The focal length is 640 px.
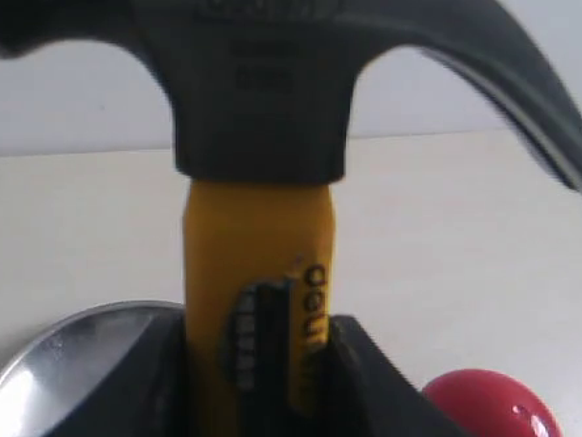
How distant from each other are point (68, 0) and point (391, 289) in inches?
18.71

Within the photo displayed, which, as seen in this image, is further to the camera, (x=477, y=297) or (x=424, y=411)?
(x=477, y=297)

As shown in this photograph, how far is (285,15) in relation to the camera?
3.14 inches

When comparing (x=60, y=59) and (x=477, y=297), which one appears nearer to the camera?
(x=60, y=59)

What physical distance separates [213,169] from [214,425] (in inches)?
1.57

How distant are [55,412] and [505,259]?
42.5 centimetres

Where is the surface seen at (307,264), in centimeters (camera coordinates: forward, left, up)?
(9.4, -0.2, -0.7)

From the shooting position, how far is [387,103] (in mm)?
631

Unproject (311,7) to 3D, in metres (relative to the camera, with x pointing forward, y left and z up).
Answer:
(0.080, -0.003, 0.026)

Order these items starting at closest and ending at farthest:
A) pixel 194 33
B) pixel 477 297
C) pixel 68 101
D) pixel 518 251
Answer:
pixel 194 33, pixel 68 101, pixel 477 297, pixel 518 251

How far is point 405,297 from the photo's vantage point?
0.534 meters

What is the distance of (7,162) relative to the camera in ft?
1.547

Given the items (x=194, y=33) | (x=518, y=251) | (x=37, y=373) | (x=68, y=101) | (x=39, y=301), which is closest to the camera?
(x=194, y=33)

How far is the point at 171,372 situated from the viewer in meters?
0.094

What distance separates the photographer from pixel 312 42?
81 millimetres

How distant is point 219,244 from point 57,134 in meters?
0.426

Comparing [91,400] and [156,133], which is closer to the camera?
[91,400]

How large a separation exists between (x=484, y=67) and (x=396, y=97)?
554 mm

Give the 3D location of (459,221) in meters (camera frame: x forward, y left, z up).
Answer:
(0.633, -0.161, -0.002)

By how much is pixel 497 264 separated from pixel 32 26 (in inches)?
22.66

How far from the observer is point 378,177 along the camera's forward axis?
63.2 cm

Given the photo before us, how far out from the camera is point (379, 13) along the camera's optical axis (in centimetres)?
8.1

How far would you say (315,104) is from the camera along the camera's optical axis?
86 millimetres
